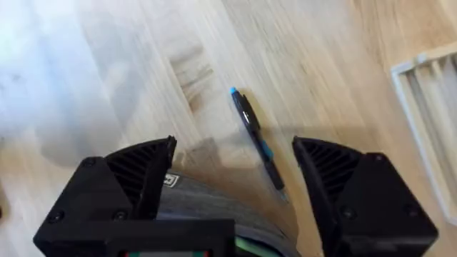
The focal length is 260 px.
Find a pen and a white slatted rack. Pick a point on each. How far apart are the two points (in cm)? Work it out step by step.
Pen: at (255, 135), depth: about 31.2 cm
White slatted rack: at (428, 100), depth: about 29.0 cm
Gap in the image plane: about 19.5 cm
Depth gap = 31.2 - 29.0 = 2.2 cm
Total distance = sqrt(gap in the image plane^2 + depth gap^2) = sqrt(19.5^2 + 2.2^2) = 19.6 cm
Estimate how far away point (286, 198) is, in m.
0.311
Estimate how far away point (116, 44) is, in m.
0.343
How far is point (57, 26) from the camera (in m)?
0.352
